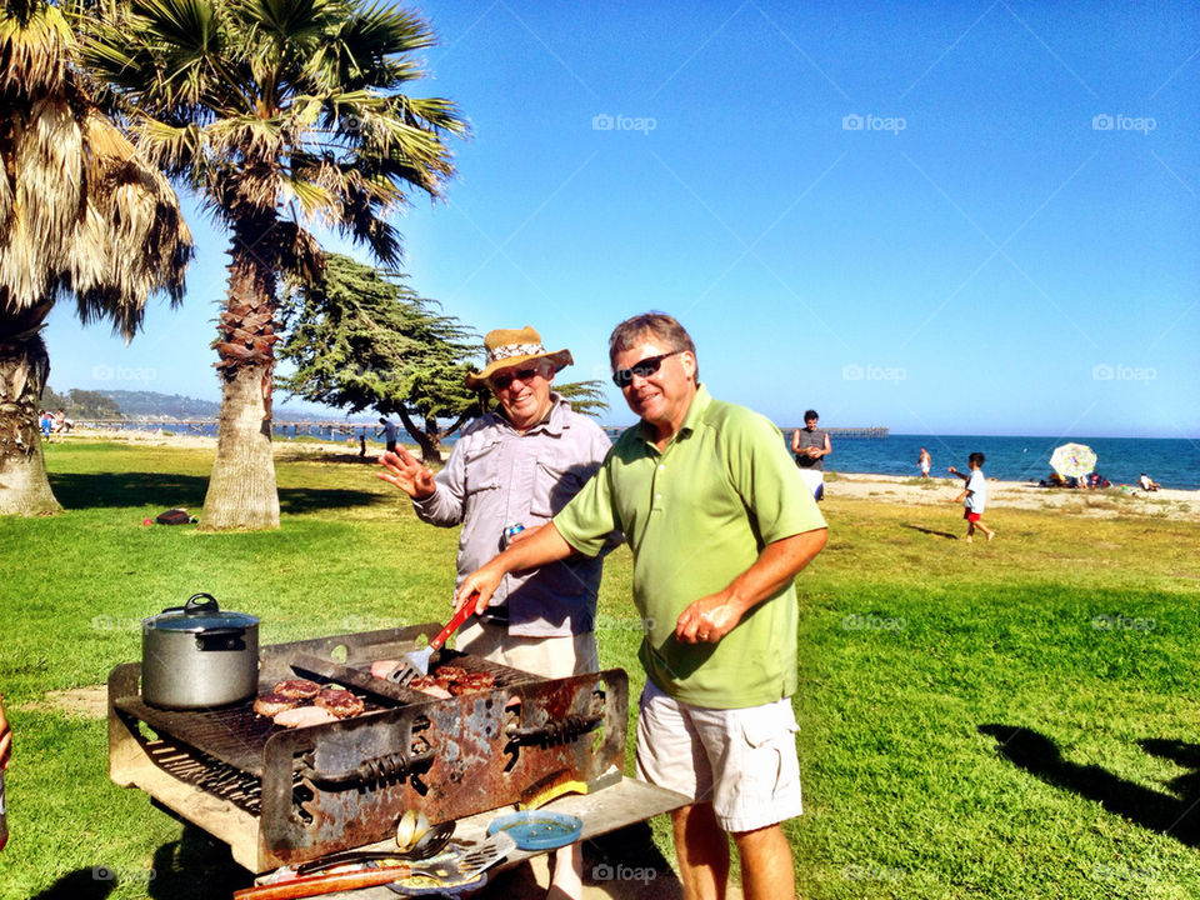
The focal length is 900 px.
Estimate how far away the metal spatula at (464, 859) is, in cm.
222.1
